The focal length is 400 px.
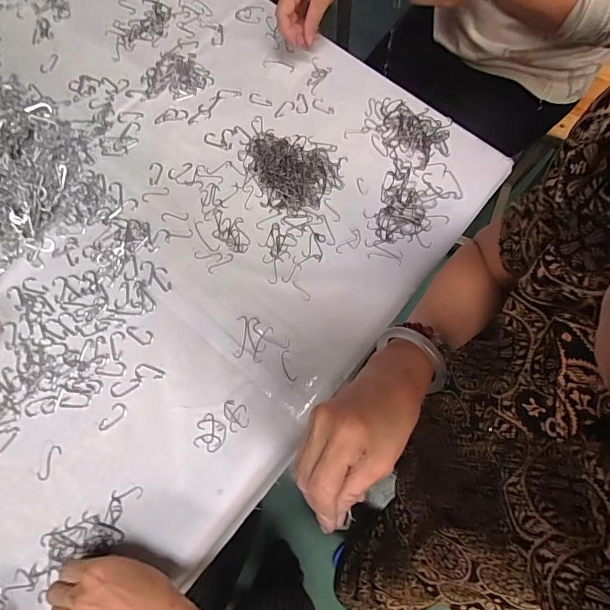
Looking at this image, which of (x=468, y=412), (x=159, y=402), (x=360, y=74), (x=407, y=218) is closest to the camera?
(x=468, y=412)

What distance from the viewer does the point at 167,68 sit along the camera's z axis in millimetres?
602

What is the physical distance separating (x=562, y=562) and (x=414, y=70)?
67.1cm

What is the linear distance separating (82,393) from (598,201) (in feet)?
1.73

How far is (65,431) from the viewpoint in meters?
0.47

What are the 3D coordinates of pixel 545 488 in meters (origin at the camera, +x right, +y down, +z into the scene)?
(0.173, 0.132, 0.290)

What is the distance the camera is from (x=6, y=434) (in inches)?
18.46

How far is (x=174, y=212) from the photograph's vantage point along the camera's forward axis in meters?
0.55

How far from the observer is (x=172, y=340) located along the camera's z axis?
1.635 feet

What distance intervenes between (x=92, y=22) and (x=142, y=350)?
21.06 inches

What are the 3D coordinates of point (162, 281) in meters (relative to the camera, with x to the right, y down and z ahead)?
(-0.183, -0.030, 0.521)

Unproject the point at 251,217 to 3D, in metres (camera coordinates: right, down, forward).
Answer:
(-0.072, -0.118, 0.545)

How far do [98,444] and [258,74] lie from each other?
1.813ft

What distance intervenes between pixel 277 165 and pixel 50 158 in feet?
1.02

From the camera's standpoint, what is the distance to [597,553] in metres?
0.24

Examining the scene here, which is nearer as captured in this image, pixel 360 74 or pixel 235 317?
pixel 235 317

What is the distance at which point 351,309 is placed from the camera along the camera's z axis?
1.666 feet

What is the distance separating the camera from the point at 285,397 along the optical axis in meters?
0.48

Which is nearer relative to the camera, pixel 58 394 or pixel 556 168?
pixel 556 168

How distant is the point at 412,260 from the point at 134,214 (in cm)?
37.6

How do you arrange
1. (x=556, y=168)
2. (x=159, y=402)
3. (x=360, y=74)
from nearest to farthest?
(x=556, y=168) → (x=159, y=402) → (x=360, y=74)

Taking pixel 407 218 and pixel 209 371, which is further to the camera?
pixel 407 218

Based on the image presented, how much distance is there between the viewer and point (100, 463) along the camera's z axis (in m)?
0.46
